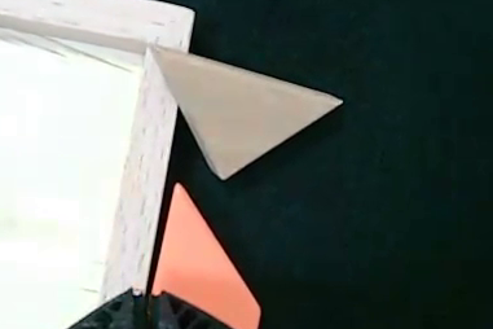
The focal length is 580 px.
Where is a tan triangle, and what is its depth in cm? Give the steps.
Pixel: (242, 113)
Edges: (217, 175), (248, 71)
Size in the image = √((248 − 217)² + (175 − 71)²) = 109 px
True size ≈ 2.6 cm
Depth = focal length × true size ÷ size in the image = 580 × 2.6 ÷ 109 = 13.8 cm
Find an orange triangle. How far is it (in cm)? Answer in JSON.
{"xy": [196, 271], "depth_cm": 14.2}
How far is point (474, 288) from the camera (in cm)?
14.7
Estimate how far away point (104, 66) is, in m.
0.141
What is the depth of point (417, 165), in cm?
14.7
